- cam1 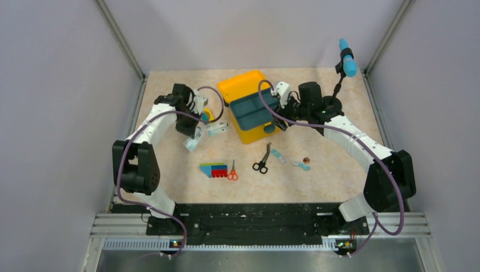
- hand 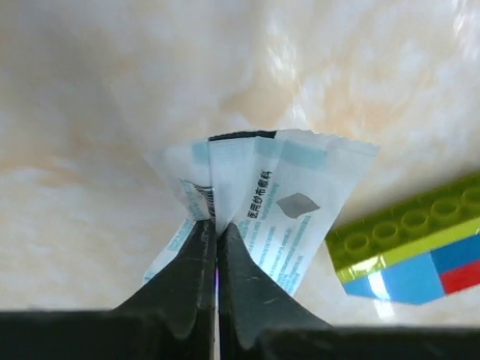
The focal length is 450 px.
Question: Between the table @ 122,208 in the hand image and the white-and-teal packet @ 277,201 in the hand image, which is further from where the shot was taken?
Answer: The table.

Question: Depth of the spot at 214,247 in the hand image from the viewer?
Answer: 11.9 centimetres.

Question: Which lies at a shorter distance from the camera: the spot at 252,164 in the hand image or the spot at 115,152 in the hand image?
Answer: The spot at 252,164 in the hand image.

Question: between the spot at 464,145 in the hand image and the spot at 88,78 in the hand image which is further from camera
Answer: The spot at 464,145 in the hand image.

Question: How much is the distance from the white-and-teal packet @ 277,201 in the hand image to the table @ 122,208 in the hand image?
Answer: 13.4 centimetres.

